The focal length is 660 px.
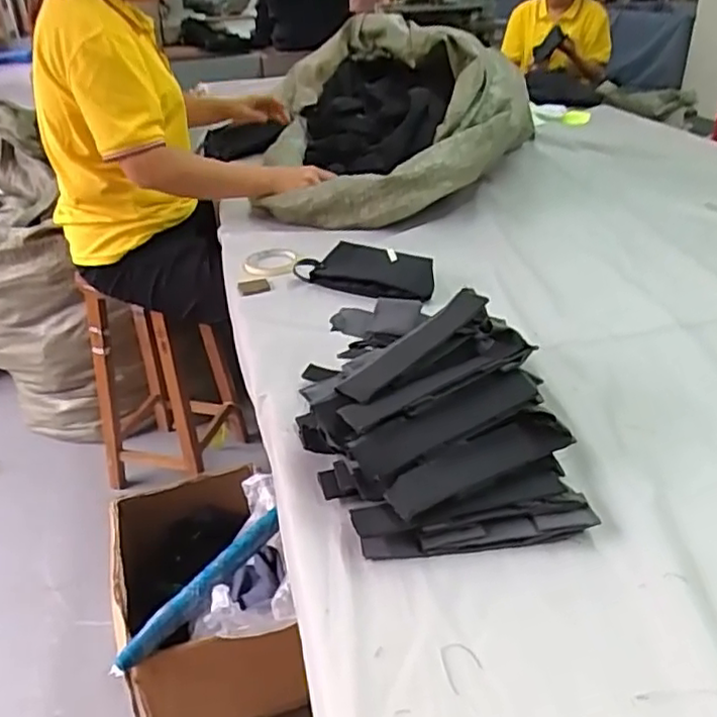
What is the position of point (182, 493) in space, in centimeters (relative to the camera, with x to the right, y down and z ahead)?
(-36.4, 27.9, 137.0)

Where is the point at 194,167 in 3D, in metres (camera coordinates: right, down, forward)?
(-0.301, -0.351, 1.217)

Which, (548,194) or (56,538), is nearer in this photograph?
(548,194)

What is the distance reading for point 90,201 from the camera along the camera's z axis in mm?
1322

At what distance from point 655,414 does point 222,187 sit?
34.55 inches

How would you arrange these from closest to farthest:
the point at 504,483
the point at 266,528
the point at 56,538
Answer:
the point at 504,483 → the point at 266,528 → the point at 56,538

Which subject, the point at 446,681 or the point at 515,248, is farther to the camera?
the point at 515,248

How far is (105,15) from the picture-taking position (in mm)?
1185

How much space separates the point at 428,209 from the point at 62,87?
2.276 feet

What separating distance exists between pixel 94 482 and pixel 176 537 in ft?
1.54

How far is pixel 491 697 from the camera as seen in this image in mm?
447

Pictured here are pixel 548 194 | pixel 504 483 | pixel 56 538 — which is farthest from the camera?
pixel 56 538

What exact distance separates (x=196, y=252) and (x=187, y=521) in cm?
55.2

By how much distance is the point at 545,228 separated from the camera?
1.28 meters

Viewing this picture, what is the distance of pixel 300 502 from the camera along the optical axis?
62.2cm

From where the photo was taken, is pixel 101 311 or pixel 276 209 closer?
pixel 276 209

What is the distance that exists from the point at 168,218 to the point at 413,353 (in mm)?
838

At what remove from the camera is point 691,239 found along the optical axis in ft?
4.00

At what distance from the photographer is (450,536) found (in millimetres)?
549

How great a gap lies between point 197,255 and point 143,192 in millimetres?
153

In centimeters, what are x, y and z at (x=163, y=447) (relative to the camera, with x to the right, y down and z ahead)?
(-58.2, 26.6, 197.5)

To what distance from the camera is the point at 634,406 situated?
703 millimetres

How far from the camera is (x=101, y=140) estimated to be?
1.23 m
